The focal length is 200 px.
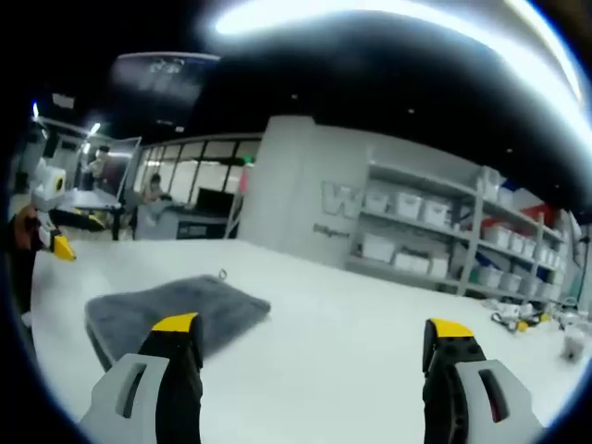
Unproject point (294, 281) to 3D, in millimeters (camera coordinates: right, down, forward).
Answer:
(-50, 178, 671)

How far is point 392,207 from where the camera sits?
222.2cm

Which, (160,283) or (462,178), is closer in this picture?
(160,283)

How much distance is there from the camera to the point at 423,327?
17.37 inches

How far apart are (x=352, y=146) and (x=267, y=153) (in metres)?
1.327

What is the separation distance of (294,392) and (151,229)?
2.660 metres

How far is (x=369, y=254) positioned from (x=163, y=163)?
5951 millimetres

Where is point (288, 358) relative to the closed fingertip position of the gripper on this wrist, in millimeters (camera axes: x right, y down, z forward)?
(-44, 143, 131)

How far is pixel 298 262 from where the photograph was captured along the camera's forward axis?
102.9 centimetres

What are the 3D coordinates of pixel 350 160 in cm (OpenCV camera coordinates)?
(61.6, -105.3, 276.2)

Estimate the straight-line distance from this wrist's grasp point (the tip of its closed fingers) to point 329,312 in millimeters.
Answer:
386

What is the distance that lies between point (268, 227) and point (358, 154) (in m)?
1.742

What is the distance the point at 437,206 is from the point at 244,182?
258.9cm

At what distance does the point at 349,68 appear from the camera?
1.665m

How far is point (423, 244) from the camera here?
246.8cm

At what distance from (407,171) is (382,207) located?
52.9cm

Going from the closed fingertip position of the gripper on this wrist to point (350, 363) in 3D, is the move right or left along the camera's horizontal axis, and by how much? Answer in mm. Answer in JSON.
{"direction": "right", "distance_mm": 58}

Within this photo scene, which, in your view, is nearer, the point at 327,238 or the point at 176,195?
the point at 327,238

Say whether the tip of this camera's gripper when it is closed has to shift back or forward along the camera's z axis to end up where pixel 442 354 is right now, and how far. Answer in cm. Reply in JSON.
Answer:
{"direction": "back", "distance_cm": 7.0}

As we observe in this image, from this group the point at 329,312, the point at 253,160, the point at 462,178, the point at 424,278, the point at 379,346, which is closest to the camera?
the point at 379,346

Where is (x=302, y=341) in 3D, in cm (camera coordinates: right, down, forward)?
(-1.1, 20.2, 31.7)

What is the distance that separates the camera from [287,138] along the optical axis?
2846 millimetres

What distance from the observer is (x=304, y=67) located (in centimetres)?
179.3

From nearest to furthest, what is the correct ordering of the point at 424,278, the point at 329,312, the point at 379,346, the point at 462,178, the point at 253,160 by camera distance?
the point at 379,346 < the point at 329,312 < the point at 424,278 < the point at 462,178 < the point at 253,160

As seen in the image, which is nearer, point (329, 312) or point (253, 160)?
point (329, 312)

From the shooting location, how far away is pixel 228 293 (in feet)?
1.215

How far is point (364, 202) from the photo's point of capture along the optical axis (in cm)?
227.1
